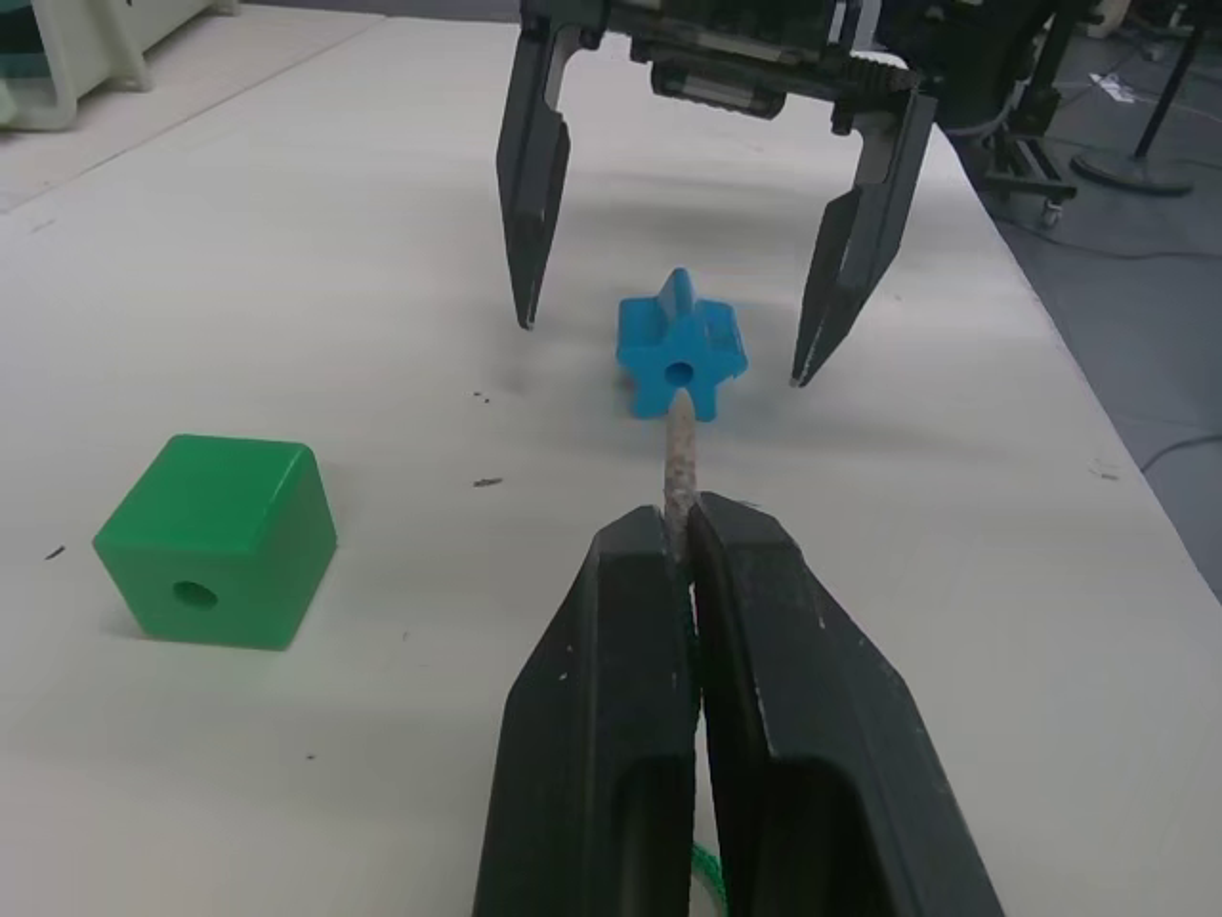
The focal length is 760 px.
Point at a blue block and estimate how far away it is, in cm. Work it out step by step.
Position in the image: (680, 342)
Opposite edges: (620, 364), (738, 331)
Size in the image = sqrt((738 - 620)^2 + (364 - 331)^2) = 123 px
Real size: about 3.2 cm
Depth = focal length * real size / size in the image = 760 * 3.2 / 123 = 19.8 cm
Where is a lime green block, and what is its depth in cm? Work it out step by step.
Position in the image: (218, 545)
Opposite edges: (102, 530), (333, 550)
Size in the image = sqrt((333 - 102)^2 + (550 - 530)^2) = 232 px
Real size: about 4.2 cm
Depth = focal length * real size / size in the image = 760 * 4.2 / 232 = 13.8 cm
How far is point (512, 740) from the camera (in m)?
0.064
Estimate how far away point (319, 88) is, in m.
0.439
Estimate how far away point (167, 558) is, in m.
0.129
